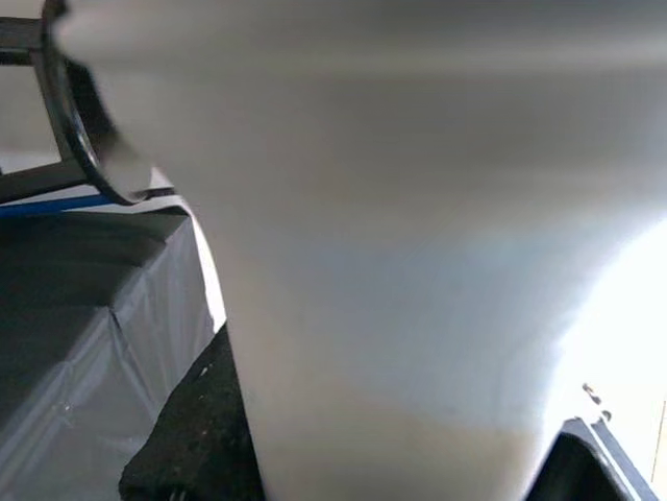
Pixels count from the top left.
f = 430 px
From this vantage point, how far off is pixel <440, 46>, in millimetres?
It's about 46 mm away.
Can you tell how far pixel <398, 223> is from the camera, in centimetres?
Maybe 4.3 cm.
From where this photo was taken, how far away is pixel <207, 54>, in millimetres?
Its depth is about 83 mm.
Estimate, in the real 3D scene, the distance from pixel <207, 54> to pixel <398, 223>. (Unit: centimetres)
My estimate is 6.1 cm.
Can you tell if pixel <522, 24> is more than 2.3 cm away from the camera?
yes
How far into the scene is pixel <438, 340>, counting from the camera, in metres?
Maybe 0.048 m.
